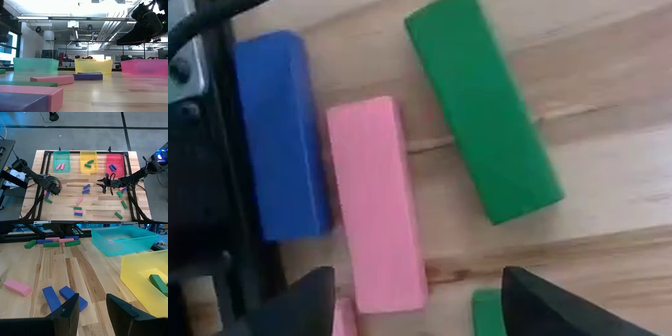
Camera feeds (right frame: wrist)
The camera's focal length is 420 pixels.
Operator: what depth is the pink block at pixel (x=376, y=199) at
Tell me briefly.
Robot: Its depth is about 16 cm.
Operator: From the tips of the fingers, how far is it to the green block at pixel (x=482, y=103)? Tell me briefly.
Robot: roughly 7 cm
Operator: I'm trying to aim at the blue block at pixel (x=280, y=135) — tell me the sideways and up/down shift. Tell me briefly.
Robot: 5 cm to the left and 3 cm up should do it.
